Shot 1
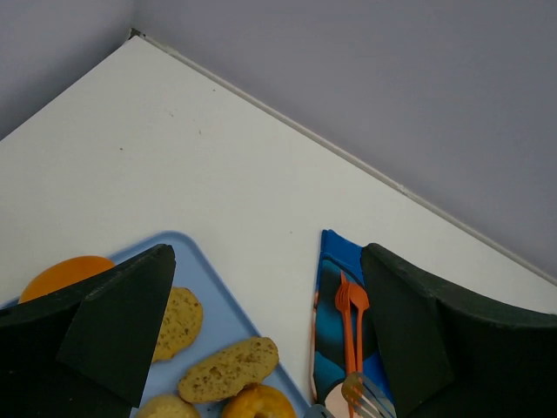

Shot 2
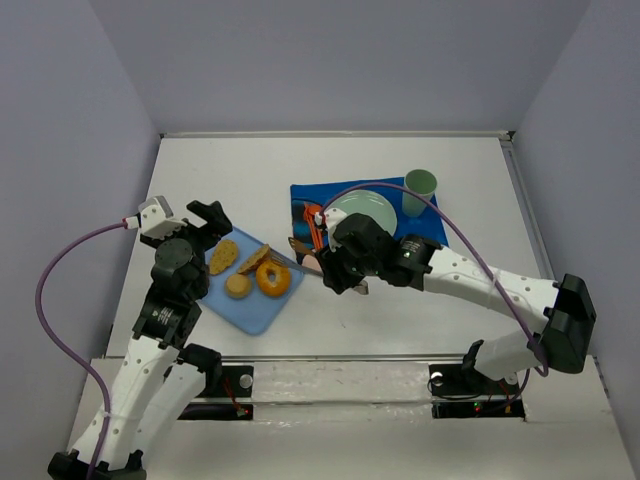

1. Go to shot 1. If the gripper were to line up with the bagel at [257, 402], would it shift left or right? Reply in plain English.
The lateral correction needed for the bagel at [257, 402] is to the left.
